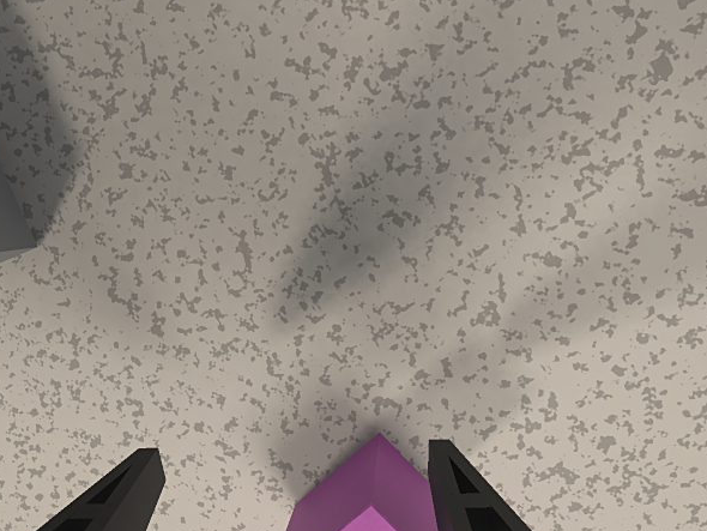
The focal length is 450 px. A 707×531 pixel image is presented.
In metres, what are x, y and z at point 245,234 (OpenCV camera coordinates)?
(-0.030, -0.008, 0.124)

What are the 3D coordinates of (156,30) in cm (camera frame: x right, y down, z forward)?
(-5.1, -6.1, 11.8)

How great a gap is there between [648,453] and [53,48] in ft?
0.628

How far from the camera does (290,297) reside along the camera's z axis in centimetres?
12.5

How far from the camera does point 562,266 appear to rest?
0.379 ft

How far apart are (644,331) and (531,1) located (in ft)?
0.279

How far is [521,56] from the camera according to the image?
11.0 cm

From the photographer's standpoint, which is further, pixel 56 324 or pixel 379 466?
pixel 56 324

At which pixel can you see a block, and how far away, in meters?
[366, 513], 0.097 meters

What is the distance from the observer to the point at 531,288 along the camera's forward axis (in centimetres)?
11.7

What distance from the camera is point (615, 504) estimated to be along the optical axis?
12.3 centimetres

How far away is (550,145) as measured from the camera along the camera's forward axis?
0.366 ft

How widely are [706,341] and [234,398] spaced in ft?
0.412

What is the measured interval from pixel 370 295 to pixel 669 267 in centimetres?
7.4

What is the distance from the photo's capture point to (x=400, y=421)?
4.97 inches

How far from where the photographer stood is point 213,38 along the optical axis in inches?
4.61
